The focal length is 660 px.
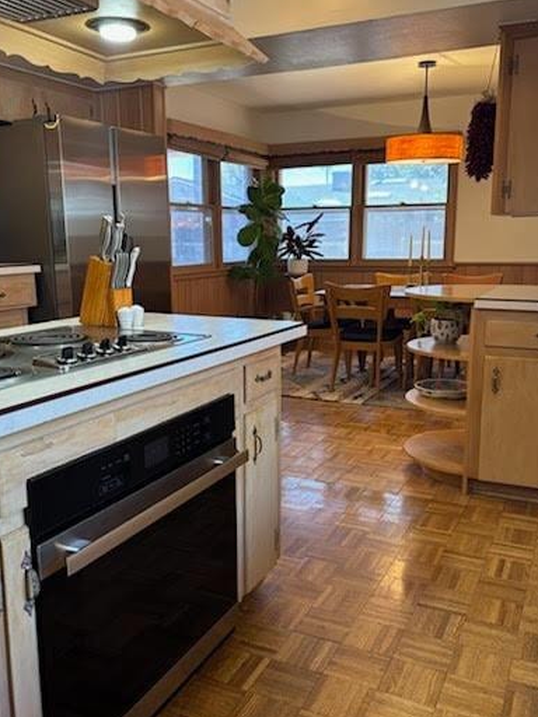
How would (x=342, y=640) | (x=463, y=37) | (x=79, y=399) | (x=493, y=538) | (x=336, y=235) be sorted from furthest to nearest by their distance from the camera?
(x=336, y=235)
(x=463, y=37)
(x=493, y=538)
(x=342, y=640)
(x=79, y=399)

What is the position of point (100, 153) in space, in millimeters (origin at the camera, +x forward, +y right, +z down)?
(3829, -977, -1187)

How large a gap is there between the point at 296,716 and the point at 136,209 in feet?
10.6

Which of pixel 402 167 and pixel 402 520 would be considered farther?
pixel 402 167

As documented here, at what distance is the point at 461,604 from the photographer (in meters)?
2.10

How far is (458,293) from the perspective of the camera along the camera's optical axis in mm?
3220

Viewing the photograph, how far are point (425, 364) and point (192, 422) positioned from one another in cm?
340

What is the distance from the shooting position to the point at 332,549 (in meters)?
2.46

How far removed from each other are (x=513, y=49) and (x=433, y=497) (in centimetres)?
201

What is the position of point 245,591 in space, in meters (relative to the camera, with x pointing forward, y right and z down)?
(1.96, -0.07, 0.70)

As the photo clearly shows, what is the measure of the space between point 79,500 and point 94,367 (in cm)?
28

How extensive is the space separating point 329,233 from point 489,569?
16.7 ft

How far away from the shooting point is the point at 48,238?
3662 mm

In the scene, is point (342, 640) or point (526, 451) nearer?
point (342, 640)

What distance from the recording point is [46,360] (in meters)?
1.41

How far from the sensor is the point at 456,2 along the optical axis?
8.96ft

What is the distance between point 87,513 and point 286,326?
969mm

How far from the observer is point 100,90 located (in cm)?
444

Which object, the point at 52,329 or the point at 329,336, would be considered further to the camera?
the point at 329,336

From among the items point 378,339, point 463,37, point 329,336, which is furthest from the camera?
point 329,336

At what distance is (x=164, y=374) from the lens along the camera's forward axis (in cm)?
141

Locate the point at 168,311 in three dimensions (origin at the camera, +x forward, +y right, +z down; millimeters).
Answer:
(4527, -686, -321)

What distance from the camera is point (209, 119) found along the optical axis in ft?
19.9
